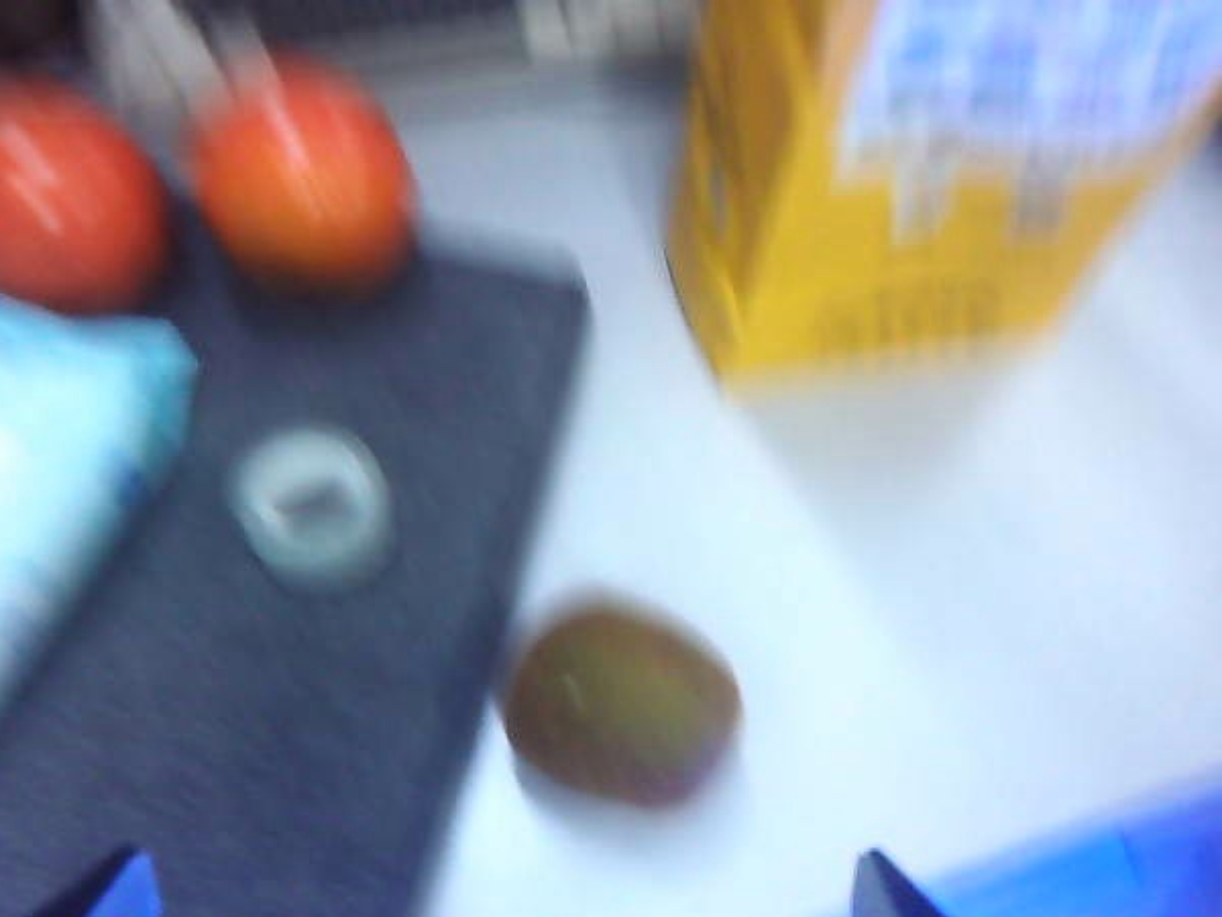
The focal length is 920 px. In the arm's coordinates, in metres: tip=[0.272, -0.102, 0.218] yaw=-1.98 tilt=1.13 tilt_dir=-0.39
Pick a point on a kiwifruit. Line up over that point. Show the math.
Kiwifruit: at (624, 697)
Spot straight below the gripper: below the picture
Offset right in the picture: about 0.017 m
Offset up in the picture: about 0.078 m
Picture right, in the arm's axes = (cos(yaw), sin(yaw)) = (cos(-1.98), sin(-1.98)) = (-0.398, -0.917)
Picture up, in the arm's axes = (-sin(yaw), cos(yaw)) = (0.917, -0.398)
Move = offset right * picture right + offset up * picture up = 0.017 * (-0.398, -0.917) + 0.078 * (0.917, -0.398) = (0.065, -0.047) m
Target = tip + move = (0.272, -0.102) + (0.065, -0.047) = (0.337, -0.149) m
Length of the move = sqrt(0.065^2 + (-0.047)^2) = 0.080 m
Lined up before moving (within 0.02 m)? 0.080 >= 0.02, so no
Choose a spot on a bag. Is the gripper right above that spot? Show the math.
Bag: at (937, 184)
Spot straight below the gripper: below the picture
Offset right in the picture: about 0.116 m
Offset up in the picture: about 0.235 m
Picture right, in the arm's axes = (cos(yaw), sin(yaw)) = (cos(-1.98), sin(-1.98)) = (-0.398, -0.917)
Picture up, in the arm's axes = (-sin(yaw), cos(yaw)) = (0.917, -0.398)
Move = offset right * picture right + offset up * picture up = 0.116 * (-0.398, -0.917) + 0.235 * (0.917, -0.398) = (0.169, -0.200) m
Target = tip + move = (0.272, -0.102) + (0.169, -0.200) = (0.441, -0.302) m
Length of the move = sqrt(0.169^2 + (-0.200)^2) = 0.262 m
Lined up (within 0.02 m)? 0.262 >= 0.02, so no
